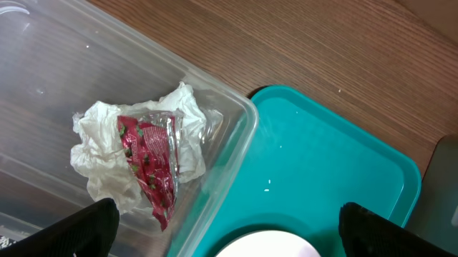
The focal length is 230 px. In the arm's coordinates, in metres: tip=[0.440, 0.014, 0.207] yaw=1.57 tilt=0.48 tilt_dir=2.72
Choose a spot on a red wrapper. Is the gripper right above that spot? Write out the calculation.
Red wrapper: at (147, 134)
Where the gripper would land: (197, 154)
Offset right in the picture ≈ -0.053 m
Offset up in the picture ≈ 0.025 m
Picture right, in the arm's axes = (cos(yaw), sin(yaw)) = (cos(1.57), sin(1.57)) = (0.001, 1.000)
Picture up, in the arm's axes = (-sin(yaw), cos(yaw)) = (-1.000, 0.001)
Move = offset right × picture right + offset up × picture up = -0.053 × (0.001, 1.000) + 0.025 × (-1.000, 0.001) = (-0.025, -0.053) m
Target = tip + move = (0.440, 0.014) + (-0.025, -0.053) = (0.415, -0.039) m
Length of the move = √((-0.025)² + (-0.053)²) = 0.059 m
Lined up (within 0.02 m)? 0.059 ≥ 0.02, so no
